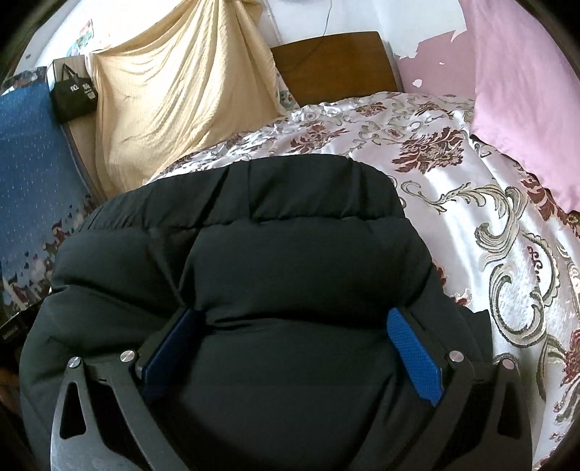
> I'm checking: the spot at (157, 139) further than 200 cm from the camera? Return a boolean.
False
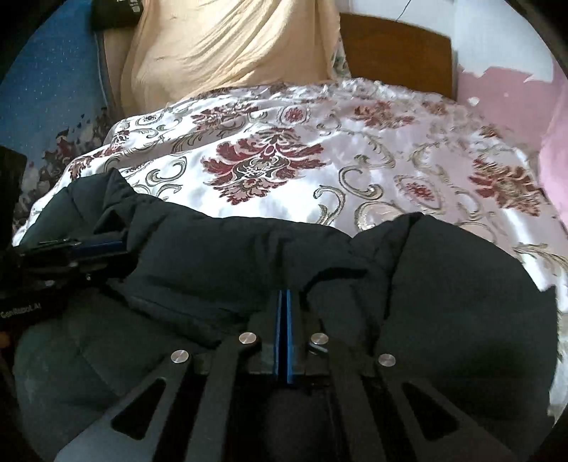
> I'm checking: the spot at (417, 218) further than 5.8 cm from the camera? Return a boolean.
True
